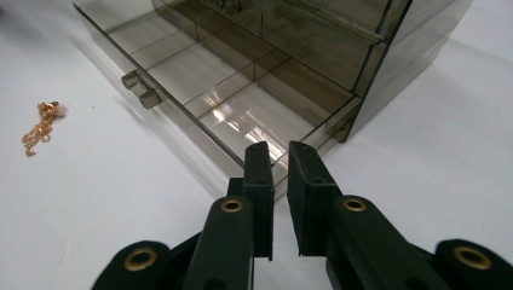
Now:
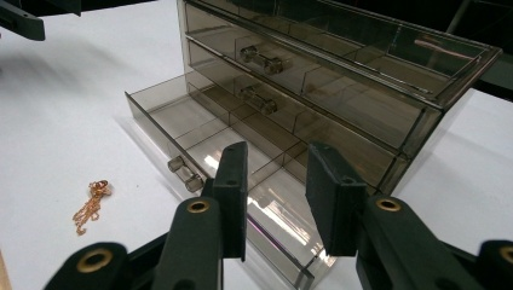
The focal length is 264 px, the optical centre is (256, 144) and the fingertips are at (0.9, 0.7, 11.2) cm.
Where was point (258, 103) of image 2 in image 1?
[219, 1]
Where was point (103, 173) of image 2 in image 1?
[55, 94]
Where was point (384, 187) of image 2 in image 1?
[359, 90]
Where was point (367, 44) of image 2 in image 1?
out of view
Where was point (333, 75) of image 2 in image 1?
out of view
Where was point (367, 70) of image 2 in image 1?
out of view
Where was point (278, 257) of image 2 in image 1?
[229, 163]
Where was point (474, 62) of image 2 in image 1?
out of view
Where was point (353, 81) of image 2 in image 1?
out of view
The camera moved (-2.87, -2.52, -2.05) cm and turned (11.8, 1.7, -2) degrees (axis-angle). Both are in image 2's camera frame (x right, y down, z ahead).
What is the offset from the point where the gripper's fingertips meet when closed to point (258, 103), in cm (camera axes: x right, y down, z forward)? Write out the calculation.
Match in image 1: (219, 1)
Lens distortion: small
Corrected for the turn = (219, 1) rotated by (-11.8, -1.7, 2) degrees = (218, 63)
Disparity in x = 218 - 258 = -40 px
Pixels from centre = 218 - 256 = -38 px
Depth = (focal length * move right - pixels from centre * move ahead) / disparity = (264 * (-2.87) - (-38) * (-2.05)) / (-40) = (-757.68 - 77.9) / (-40) = -835.58 / (-40) = 20.9 cm
Right of the camera = (x - centre x) * depth / focal length = (258 - 256) * 20.9 / 264 = 0.2 cm
Down from the camera = (y - centre y) * depth / focal length = (103 - 144) * 20.9 / 264 = -3.2 cm
Offset = (right, down, depth) - fingertips = (0.2, -3.2, 20.9) - (0.9, 0.7, 11.2) = (-0.7, -3.9, 9.7) cm
Between the fingers? no
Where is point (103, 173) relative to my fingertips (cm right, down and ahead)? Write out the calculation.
Match in image 1: (55, 94)
Lens distortion: small
Corrected for the turn = (55, 94) rotated by (-11.8, -1.7, 2) degrees = (48, 141)
Disparity in x = 48 - 103 = -55 px
Pixels from centre = 48 - 256 = -208 px
Depth = (focal length * move right - pixels from centre * move ahead) / disparity = (264 * (-2.87) - (-208) * (-2.05)) / (-55) = (-757.68 - 426.4) / (-55) = -1184.08 / (-55) = 21.5 cm
Right of the camera = (x - centre x) * depth / focal length = (103 - 256) * 21.5 / 264 = -12.5 cm
Down from the camera = (y - centre y) * depth / focal length = (173 - 144) * 21.5 / 264 = 2.4 cm
Offset = (right, down, depth) - fingertips = (-12.5, 2.4, 21.5) - (0.9, 0.7, 11.2) = (-13.4, 1.7, 10.3) cm
Between the fingers? no
